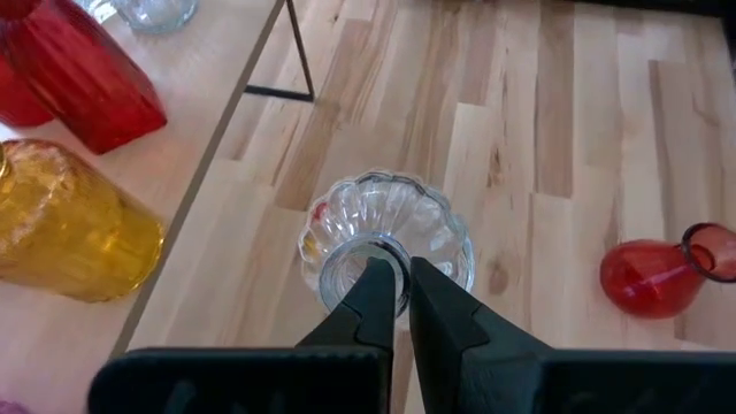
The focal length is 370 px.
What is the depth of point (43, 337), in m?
0.200
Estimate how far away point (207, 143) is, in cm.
25.2
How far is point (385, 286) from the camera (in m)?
0.084
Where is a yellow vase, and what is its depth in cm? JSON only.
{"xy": [81, 234], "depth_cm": 16.3}
